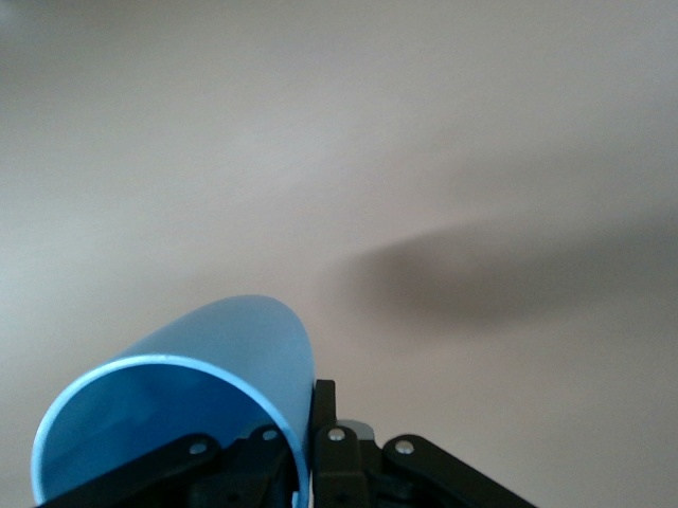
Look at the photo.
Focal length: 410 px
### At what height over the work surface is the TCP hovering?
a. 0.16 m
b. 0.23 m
a

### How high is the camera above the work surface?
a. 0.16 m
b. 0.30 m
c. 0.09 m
b

